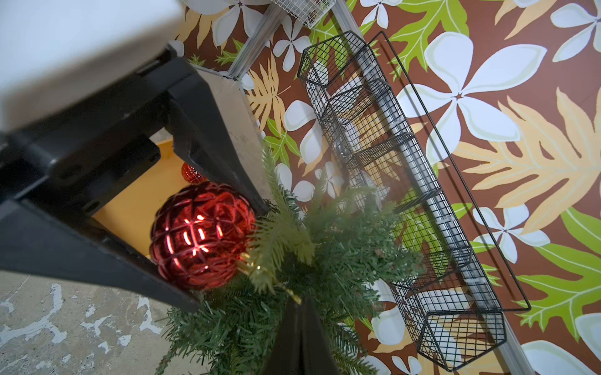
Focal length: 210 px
Quick check: width of the glittery red bauble at pixel (203, 224)? Reply in plain English.
Approximately 44 millimetres.

Quick one: depth of the glittery red bauble at pixel (203, 224)? Reply in plain English.
99 millimetres or so.

